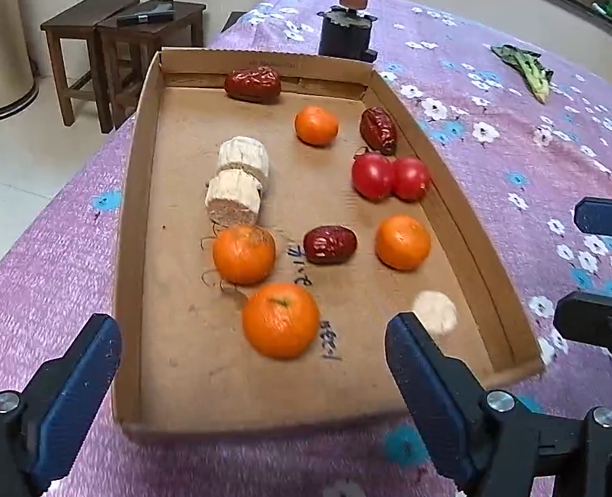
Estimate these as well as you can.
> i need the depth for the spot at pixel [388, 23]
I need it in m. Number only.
0.58
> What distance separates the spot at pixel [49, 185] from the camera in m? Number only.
1.22
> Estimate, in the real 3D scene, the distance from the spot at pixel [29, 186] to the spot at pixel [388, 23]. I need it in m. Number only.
1.31
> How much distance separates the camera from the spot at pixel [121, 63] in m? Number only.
1.41
